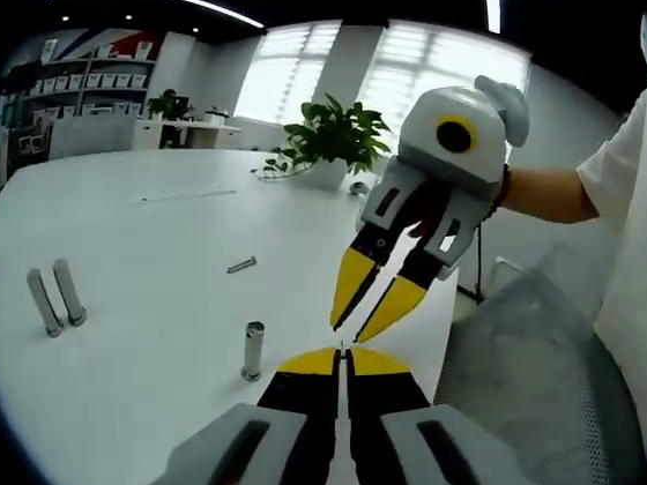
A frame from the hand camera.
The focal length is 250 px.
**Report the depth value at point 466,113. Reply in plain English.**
Approximately 105 mm.

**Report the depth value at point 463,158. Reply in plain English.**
Approximately 126 mm.

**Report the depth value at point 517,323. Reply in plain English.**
Approximately 221 mm.

